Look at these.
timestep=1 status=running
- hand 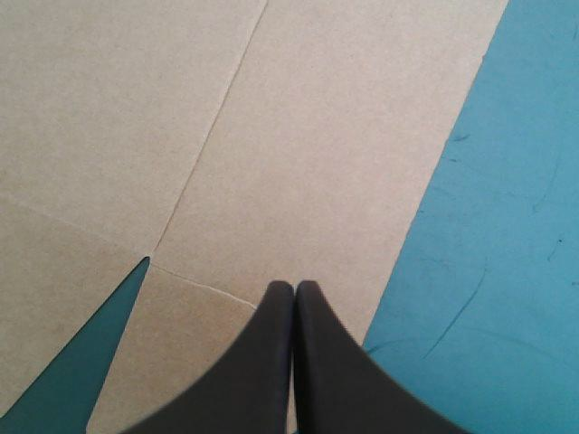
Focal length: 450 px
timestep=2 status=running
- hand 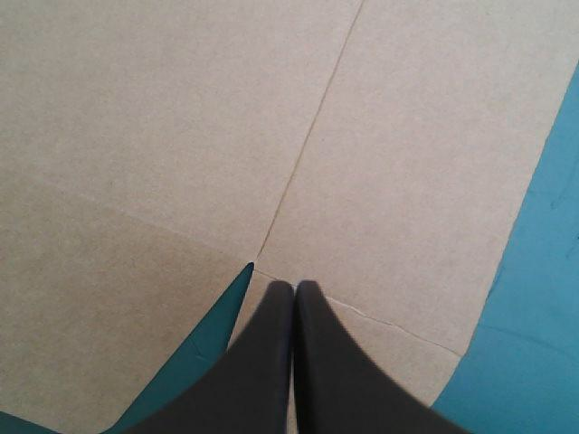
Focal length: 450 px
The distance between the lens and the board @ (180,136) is 8 in.
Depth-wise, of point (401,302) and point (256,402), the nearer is point (256,402).
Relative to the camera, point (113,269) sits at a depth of 8 in.
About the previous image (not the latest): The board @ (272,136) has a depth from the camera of 8 in.
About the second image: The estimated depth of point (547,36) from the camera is 8 in.
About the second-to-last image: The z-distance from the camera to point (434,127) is 8 in.
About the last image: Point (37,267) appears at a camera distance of 8 in.
